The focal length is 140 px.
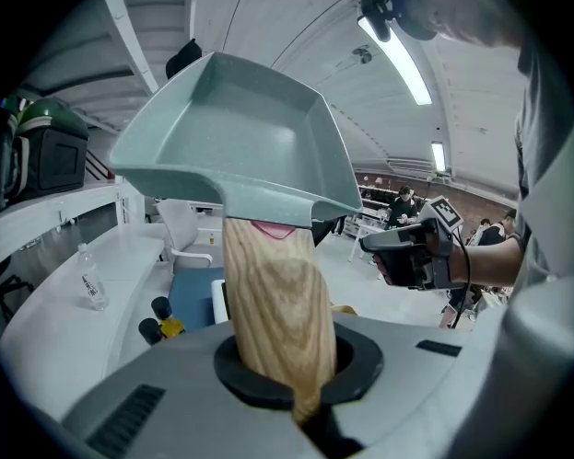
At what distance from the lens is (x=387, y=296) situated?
5.378 feet

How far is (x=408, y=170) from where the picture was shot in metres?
3.10

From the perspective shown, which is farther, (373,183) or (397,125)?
(373,183)

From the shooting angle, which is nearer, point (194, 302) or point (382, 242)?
point (382, 242)

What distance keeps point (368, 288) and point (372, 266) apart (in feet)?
2.97

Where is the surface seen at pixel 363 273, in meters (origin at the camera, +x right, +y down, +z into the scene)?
(1.353, 0.779, 2.206)

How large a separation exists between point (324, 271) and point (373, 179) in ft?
12.77

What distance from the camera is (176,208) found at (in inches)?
37.29

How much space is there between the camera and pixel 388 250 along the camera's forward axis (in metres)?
0.19

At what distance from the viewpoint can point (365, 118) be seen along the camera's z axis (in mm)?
2109

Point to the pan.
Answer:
[237, 135]

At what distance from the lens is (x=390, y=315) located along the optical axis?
1.29m

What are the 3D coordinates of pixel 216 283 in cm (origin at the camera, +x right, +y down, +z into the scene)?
(-24.4, 18.6, 42.9)

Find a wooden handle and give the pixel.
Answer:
[276,310]

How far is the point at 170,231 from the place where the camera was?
80.8 cm

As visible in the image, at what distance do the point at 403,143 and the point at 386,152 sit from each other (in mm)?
735

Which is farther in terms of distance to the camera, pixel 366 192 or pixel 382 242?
pixel 366 192

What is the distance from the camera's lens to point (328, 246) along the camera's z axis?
3282mm

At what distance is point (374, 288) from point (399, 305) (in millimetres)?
455
